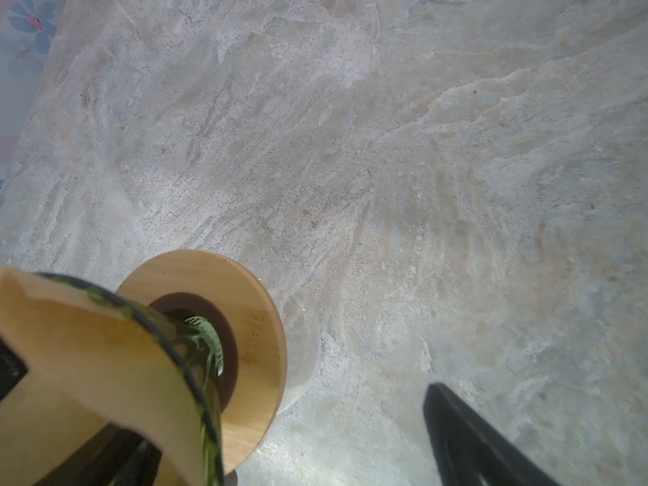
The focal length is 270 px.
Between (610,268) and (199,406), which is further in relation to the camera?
(610,268)

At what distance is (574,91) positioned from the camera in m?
0.239

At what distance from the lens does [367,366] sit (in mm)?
229

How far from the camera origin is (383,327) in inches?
9.12

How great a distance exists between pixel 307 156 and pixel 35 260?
1.082ft

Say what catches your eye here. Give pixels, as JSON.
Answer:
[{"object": "brown paper coffee filter", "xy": [89, 348]}, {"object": "green glass dripper", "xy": [203, 337]}]

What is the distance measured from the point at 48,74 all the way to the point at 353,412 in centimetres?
51.0

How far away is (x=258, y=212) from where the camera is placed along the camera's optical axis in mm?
257

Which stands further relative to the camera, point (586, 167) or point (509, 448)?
point (586, 167)

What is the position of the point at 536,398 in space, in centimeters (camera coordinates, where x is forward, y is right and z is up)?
(21.4, 15.2, -10.5)

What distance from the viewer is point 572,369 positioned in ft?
0.703

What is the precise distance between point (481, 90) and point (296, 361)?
27.1 cm

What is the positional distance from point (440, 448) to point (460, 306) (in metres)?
0.155

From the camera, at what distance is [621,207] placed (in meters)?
0.224

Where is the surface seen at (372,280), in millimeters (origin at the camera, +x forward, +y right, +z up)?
(237, 39, -30)

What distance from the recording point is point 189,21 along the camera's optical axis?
296mm

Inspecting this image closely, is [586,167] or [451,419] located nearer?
[451,419]

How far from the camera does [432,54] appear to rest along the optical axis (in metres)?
0.257
